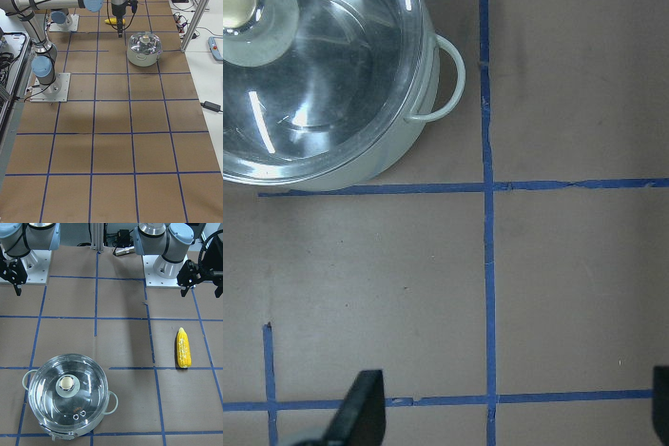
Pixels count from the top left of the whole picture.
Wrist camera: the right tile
### L/R offset to the pot at pixel column 394, row 146 from the tips?
(A) 3.6 in to the left (B) 3.6 in to the right
A

### how much further does the gripper need to advance to be level with the pot at pixel column 394, row 146
(A) 32.2 in (B) 14.2 in (C) 9.4 in (D) 21.4 in
C

